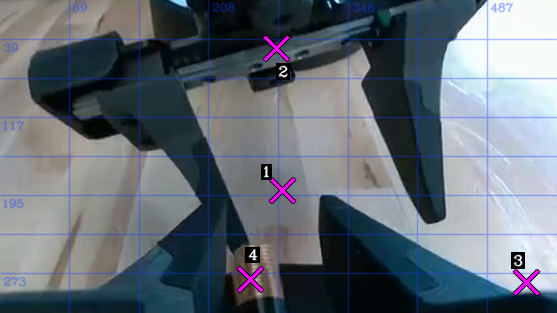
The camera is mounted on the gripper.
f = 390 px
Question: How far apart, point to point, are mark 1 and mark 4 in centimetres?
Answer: 9

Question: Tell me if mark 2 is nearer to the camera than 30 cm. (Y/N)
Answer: Y.

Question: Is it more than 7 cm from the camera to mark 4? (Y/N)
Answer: Y.

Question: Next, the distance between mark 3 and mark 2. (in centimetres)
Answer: 14

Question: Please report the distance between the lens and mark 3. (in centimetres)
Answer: 17

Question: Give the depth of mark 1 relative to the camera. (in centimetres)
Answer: 20

